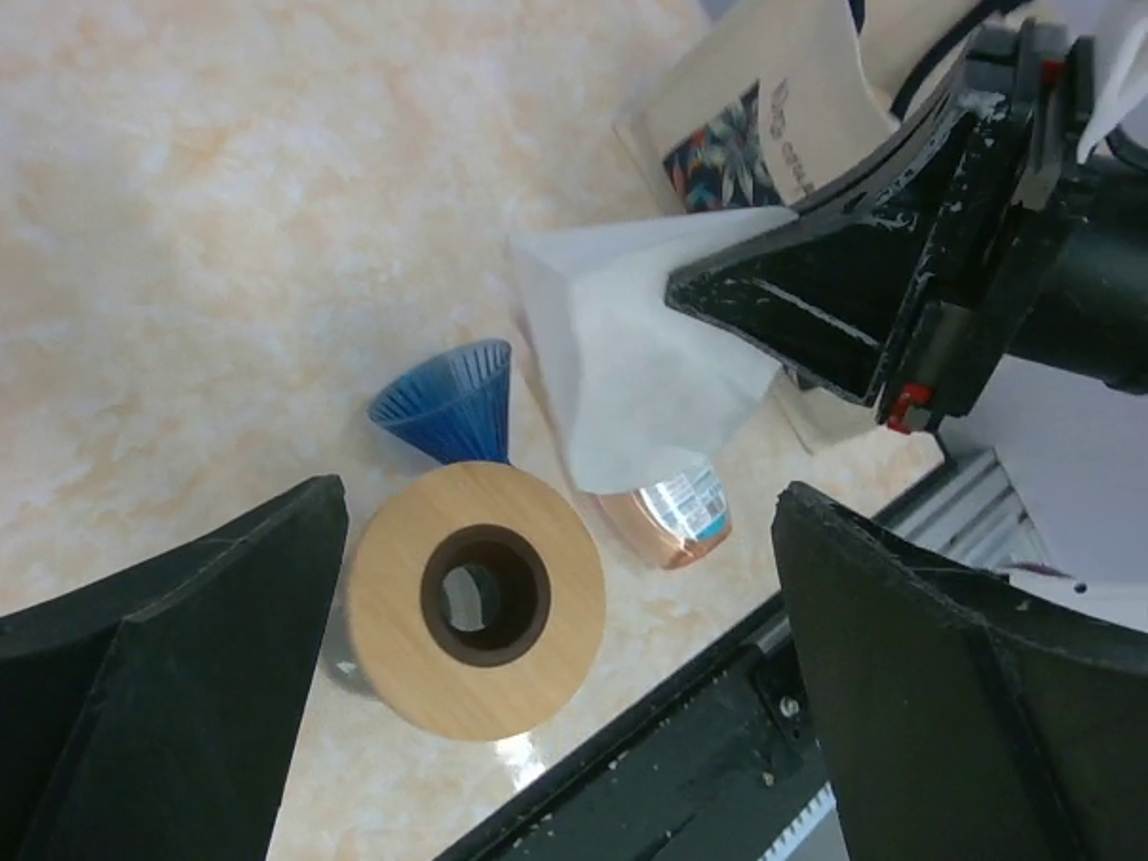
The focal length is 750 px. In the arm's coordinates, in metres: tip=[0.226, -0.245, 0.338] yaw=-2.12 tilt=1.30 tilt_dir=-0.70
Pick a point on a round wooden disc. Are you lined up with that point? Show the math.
Round wooden disc: at (457, 698)
Where the gripper would land, going straight down: (349, 604)
Offset right in the image ≈ 0.048 m
Offset up in the image ≈ -0.035 m
Image right, in the arm's axes = (cos(yaw), sin(yaw)) = (cos(-2.12), sin(-2.12)) = (-0.522, -0.853)
Image up, in the arm's axes = (-sin(yaw), cos(yaw)) = (0.853, -0.522)
Move = offset right × image right + offset up × image up = 0.048 × (-0.522, -0.853) + (-0.035) × (0.853, -0.522) = (-0.055, -0.023) m
New position = tip + move = (0.226, -0.245) + (-0.055, -0.023) = (0.171, -0.268) m
Distance to move = √((-0.055)² + (-0.023)²) = 0.060 m
Lined up (within 0.02 m)? 0.060 ≥ 0.02, so no
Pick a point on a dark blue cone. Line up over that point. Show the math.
Dark blue cone: at (449, 405)
Where the gripper would land, going straight down: (349, 604)
Offset right in the image ≈ 0.058 m
Offset up in the image ≈ 0.120 m
Image right, in the arm's axes = (cos(yaw), sin(yaw)) = (cos(-2.12), sin(-2.12)) = (-0.522, -0.853)
Image up, in the arm's axes = (-sin(yaw), cos(yaw)) = (0.853, -0.522)
Move = offset right × image right + offset up × image up = 0.058 × (-0.522, -0.853) + 0.120 × (0.853, -0.522) = (0.072, -0.112) m
New position = tip + move = (0.226, -0.245) + (0.072, -0.112) = (0.298, -0.357) m
Distance to move = √(0.072² + (-0.112)²) = 0.133 m
Lined up before moving (within 0.02 m)? 0.133 ≥ 0.02, so no
